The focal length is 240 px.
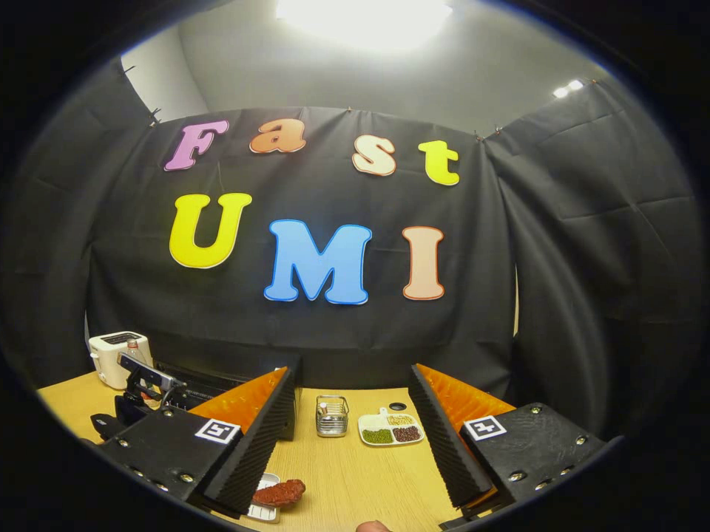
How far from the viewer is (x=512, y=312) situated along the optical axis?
802 mm

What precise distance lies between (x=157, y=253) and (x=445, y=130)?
149.9 cm

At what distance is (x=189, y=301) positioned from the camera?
2.110 feet

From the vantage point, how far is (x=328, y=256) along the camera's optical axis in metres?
0.763

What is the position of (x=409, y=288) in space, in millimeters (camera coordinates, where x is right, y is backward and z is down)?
(188, -800, 88)

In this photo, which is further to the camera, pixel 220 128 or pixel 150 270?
pixel 220 128

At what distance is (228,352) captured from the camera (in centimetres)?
63.6

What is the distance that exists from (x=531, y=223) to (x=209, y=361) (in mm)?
1340

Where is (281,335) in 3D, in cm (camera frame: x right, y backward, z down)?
(-22.8, -68.5, 24.4)

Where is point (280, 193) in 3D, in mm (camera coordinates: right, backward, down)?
(-259, -771, -289)

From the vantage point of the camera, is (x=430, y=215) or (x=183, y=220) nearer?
(x=183, y=220)

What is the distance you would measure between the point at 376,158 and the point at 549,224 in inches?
30.52

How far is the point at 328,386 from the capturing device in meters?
0.677

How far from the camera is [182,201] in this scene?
27.07 inches

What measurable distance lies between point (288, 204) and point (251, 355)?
1.916 feet

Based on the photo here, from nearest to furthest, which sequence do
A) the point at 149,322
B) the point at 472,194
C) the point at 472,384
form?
the point at 149,322, the point at 472,384, the point at 472,194

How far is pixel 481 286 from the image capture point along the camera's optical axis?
2.752 ft

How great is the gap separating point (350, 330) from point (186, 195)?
82.4 cm

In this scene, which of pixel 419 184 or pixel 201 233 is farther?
pixel 419 184

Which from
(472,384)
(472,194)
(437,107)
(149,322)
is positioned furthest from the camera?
(437,107)

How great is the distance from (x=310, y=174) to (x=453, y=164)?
2.226 feet

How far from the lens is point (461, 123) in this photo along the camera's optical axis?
4.195ft

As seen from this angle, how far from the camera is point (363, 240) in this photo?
0.798m
